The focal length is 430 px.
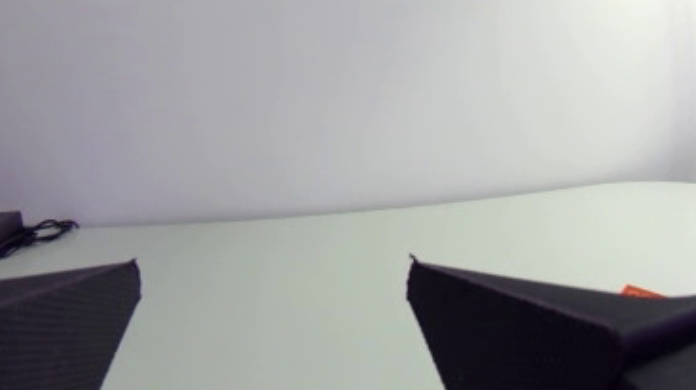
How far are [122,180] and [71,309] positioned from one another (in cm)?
76.9

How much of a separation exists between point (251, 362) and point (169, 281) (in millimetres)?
219

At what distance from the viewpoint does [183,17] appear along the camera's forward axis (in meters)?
0.679

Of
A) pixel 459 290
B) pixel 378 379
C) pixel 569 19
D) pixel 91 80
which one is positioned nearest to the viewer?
pixel 459 290

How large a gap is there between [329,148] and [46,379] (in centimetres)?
74.1

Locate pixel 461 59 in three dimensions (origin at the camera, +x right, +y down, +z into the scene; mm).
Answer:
(227, -254, 786)

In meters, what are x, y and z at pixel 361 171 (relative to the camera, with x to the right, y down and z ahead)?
(0.025, -0.044, 0.811)

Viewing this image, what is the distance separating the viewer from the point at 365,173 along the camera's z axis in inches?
32.02

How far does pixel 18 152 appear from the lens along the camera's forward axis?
680 mm

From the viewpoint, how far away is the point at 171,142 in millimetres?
736

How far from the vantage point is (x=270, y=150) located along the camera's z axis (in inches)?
30.35

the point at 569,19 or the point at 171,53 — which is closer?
the point at 171,53

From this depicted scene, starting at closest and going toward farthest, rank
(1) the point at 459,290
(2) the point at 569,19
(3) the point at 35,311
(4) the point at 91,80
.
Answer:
(3) the point at 35,311
(1) the point at 459,290
(4) the point at 91,80
(2) the point at 569,19

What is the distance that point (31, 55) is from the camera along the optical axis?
25.03 inches

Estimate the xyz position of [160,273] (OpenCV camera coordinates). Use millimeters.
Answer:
(-258, 114, 556)

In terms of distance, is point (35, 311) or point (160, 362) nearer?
point (35, 311)

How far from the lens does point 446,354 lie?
9.5cm

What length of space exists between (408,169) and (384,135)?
83 mm

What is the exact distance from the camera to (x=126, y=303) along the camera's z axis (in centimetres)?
9.2

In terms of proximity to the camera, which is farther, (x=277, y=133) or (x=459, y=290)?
(x=277, y=133)

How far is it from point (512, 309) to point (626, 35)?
3.566 feet

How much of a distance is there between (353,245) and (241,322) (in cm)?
25.1

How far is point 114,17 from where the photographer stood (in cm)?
65.3
